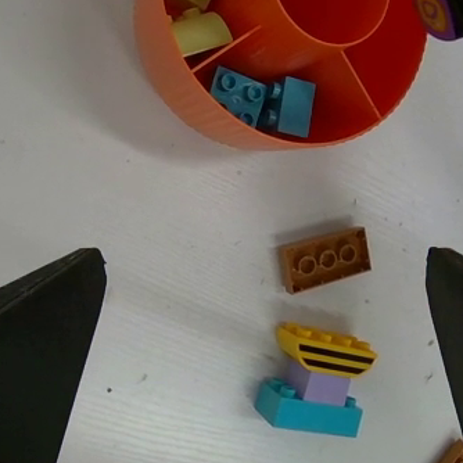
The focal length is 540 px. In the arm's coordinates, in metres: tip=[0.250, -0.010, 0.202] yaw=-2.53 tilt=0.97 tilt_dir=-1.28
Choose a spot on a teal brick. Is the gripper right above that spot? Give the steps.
Teal brick: pixel (280, 406)
Where the gripper would land: (139, 231)
Gap right in the picture ≈ 0.080 m
Gap up in the picture ≈ -0.110 m
Picture right, in the arm's axes = (cos(yaw), sin(yaw)) = (cos(-2.53), sin(-2.53)) = (-0.819, -0.574)
Picture up, in the arm's axes = (-sin(yaw), cos(yaw)) = (0.574, -0.819)
Move = gap right × picture right + gap up × picture up = 0.080 × (-0.819, -0.574) + (-0.110) × (0.574, -0.819) = (-0.129, 0.044) m
Goal = tip + move = (0.250, -0.010) + (-0.129, 0.044) = (0.121, 0.034) m
Length of the move = √((-0.129)² + 0.044²) = 0.136 m
Lined up (within 0.02 m)? 0.136 ≥ 0.02, so no
